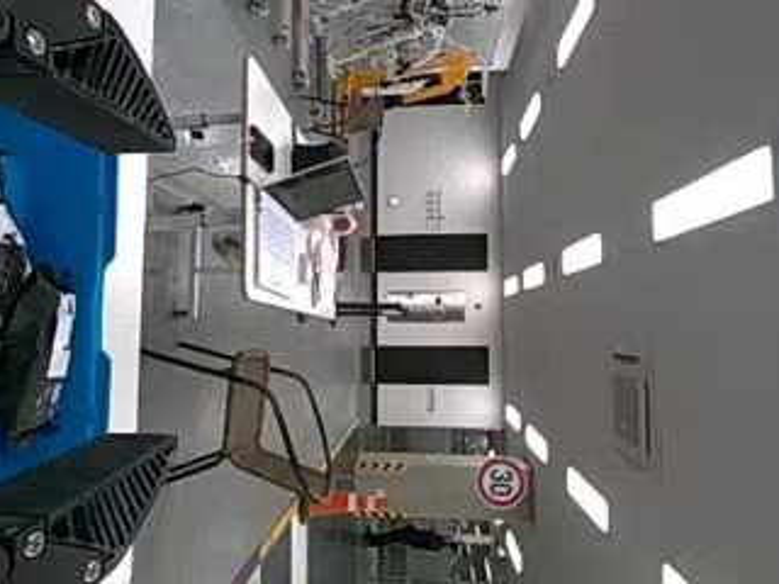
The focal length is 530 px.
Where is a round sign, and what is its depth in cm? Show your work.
Location: (502, 480)
Opposite edges: (502, 458), (502, 509)
Size in the image = 509 - 458 = 51 px
Real size ≈ 46.4 cm
Depth = focal length · real size / size in the image = 530 · 46.4 / 51 = 482.2 cm
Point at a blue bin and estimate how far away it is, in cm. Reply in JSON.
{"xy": [62, 176], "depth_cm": 46.1}
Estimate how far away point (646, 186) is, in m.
3.915
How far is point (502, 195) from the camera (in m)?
9.023
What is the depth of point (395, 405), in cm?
964.2
